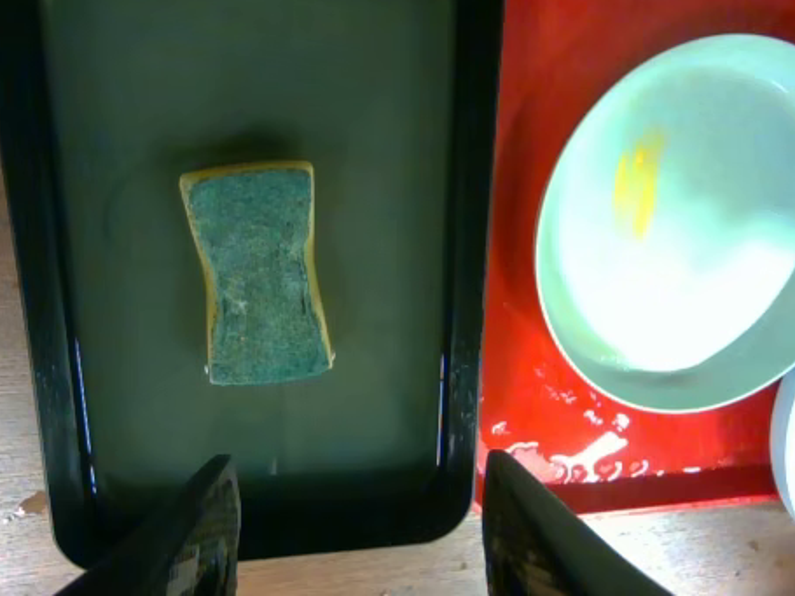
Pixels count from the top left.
Input: Which way should I jog the tool to line it up with the sponge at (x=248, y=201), left or right?
Output: Left
Input: How far off is the red tray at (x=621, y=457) from whoever took this picture? No need to be exact.
Output: 32 centimeters
Input: The red tray sits on which side of the fingers, left or right?
Output: Right
